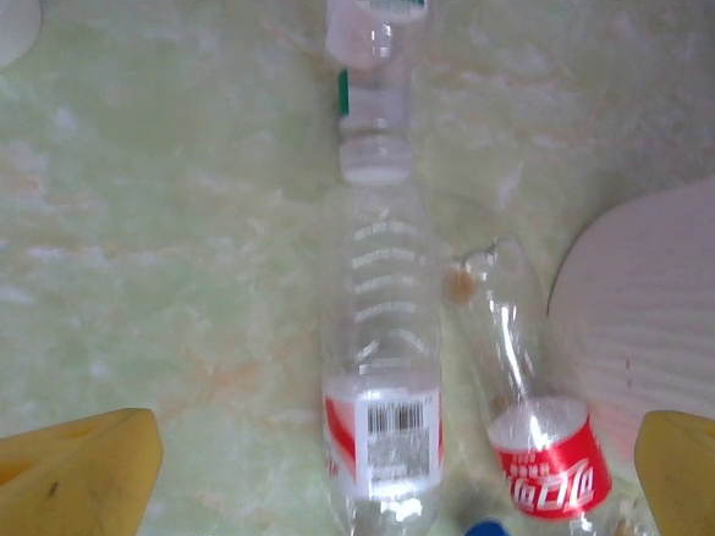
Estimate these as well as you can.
If the gripper moves right in the camera's view, relative to the white-labelled bottle at <20, 10> is it heading toward it or away from it?
a) toward it
b) away from it
b)
To place a caption next to the white-labelled bottle at <20, 10> inside the gap between the white-labelled bottle at <20, 10> and the gripper, should it sit to the left or right of the white-labelled bottle at <20, 10>?
a) right
b) left
a)
